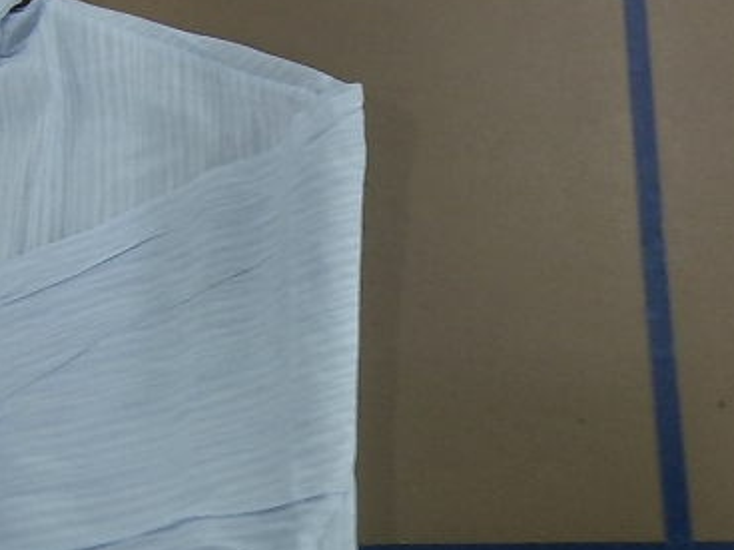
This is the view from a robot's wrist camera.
> Could you estimate how far the spot at column 725, row 272 is from the camera? Report lengths in cm.
36.9 centimetres
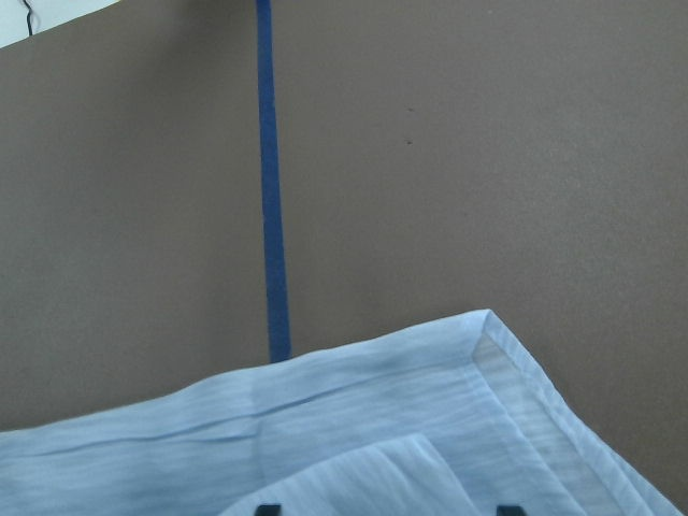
> Could you estimate how far the spot at column 447, row 200 is from the camera? Report lengths in cm.
22.5 centimetres
